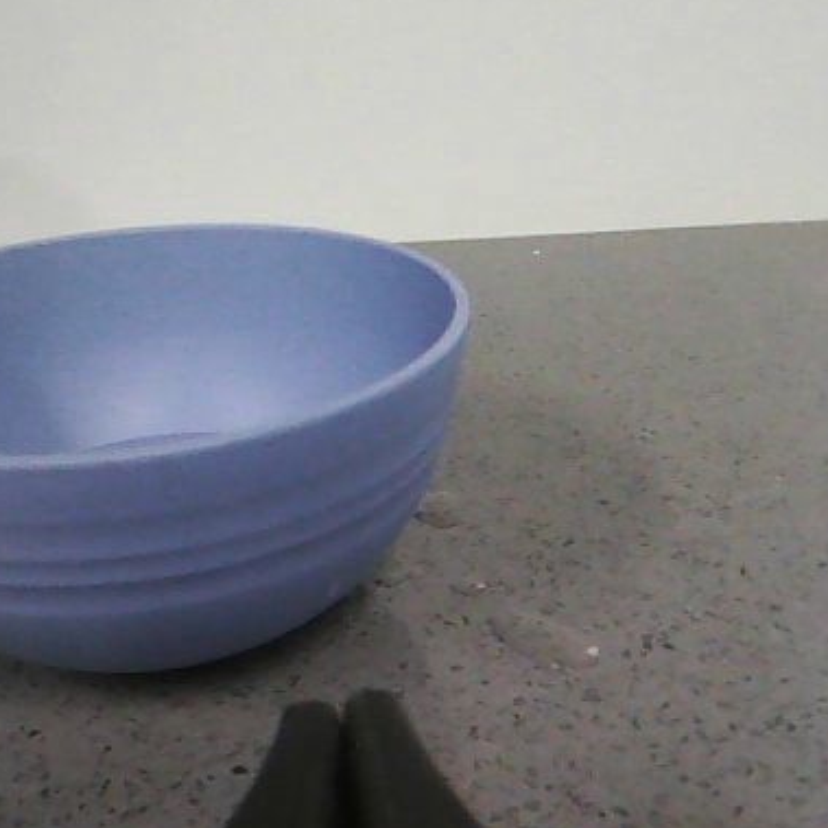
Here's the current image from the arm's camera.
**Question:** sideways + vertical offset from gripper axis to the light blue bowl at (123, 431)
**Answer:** Move the gripper 6.3 cm left and 2.3 cm down.

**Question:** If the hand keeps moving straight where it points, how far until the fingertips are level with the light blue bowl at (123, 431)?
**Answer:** About 20.0 cm along the axis.

